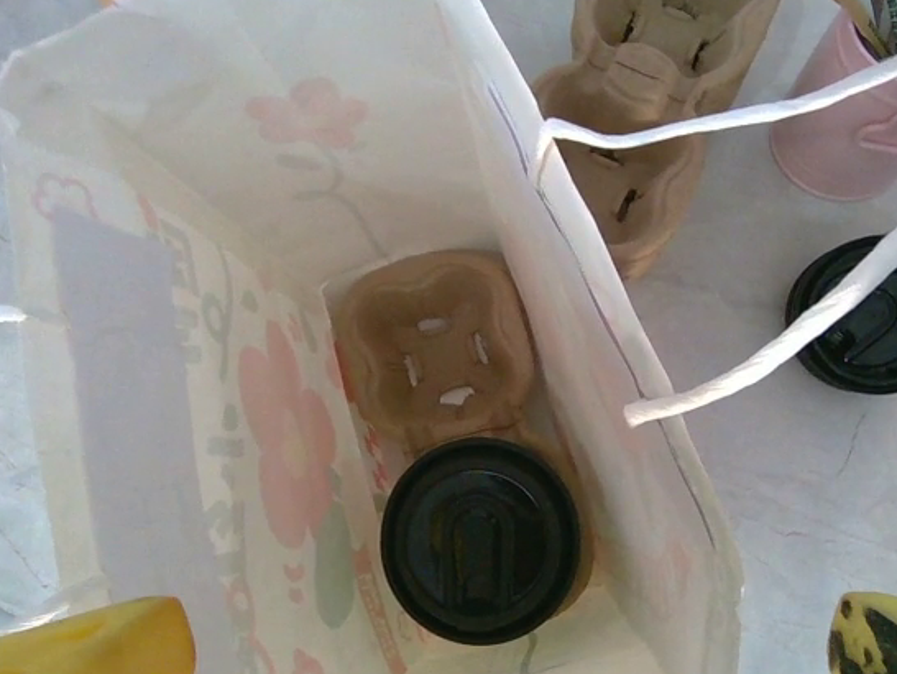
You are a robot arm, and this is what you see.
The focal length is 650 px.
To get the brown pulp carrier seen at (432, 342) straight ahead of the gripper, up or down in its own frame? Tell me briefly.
Shift down.
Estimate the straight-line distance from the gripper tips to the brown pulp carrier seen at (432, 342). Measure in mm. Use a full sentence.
The distance separating the brown pulp carrier seen at (432, 342) from the fingertips is 332 mm.
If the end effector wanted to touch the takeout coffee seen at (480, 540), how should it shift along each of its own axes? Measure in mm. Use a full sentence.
Go 10 mm to the left, 107 mm down and 148 mm forward.
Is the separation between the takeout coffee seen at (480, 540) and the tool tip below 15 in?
Yes
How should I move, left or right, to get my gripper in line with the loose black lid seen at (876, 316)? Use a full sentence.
Measured against the claw, the loose black lid seen at (876, 316) lies right.
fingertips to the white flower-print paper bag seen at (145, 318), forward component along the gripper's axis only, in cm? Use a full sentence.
In the pointing direction, the distance still to close between the jaws and the white flower-print paper bag seen at (145, 318) is 11.0 cm.
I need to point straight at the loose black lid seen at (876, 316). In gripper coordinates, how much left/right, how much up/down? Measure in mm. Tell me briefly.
It's 220 mm to the right and 58 mm down.
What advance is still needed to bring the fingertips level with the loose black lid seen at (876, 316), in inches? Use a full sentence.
The forward distance from the fingertips along the approach axis to the loose black lid seen at (876, 316) is 11.4 in.
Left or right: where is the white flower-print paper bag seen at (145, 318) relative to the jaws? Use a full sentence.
The white flower-print paper bag seen at (145, 318) lies to the gripper's left.
